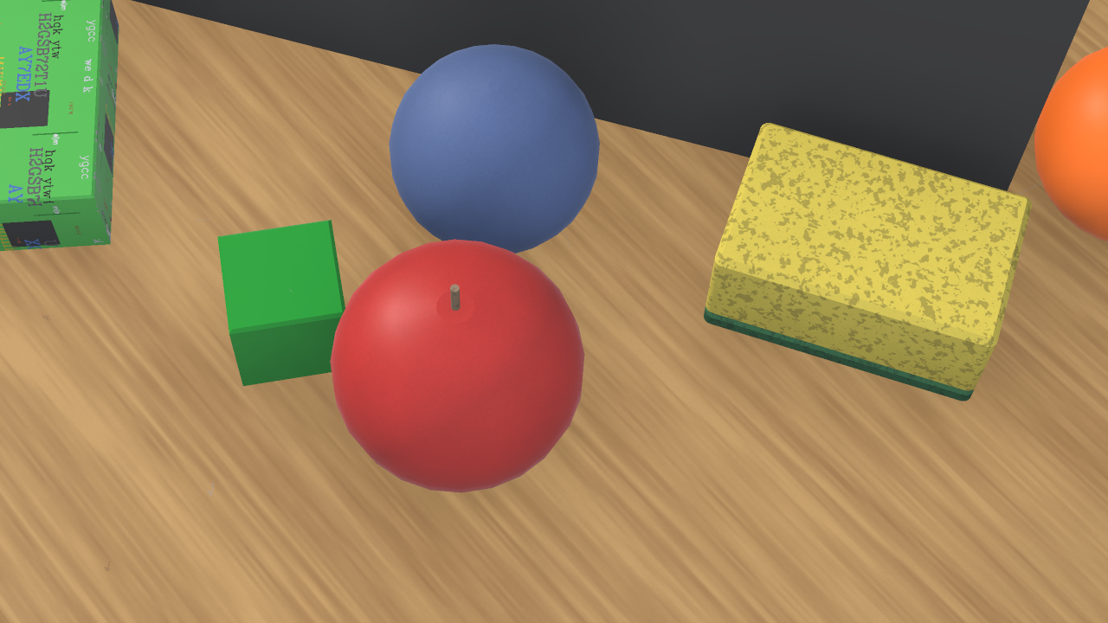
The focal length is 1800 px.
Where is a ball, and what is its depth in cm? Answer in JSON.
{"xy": [494, 148], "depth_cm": 53.9}
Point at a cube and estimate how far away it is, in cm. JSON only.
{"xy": [282, 300], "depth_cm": 54.1}
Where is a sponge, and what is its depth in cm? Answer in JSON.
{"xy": [867, 261], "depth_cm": 54.9}
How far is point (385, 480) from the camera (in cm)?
55.0
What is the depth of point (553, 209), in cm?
55.3
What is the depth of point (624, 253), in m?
0.594
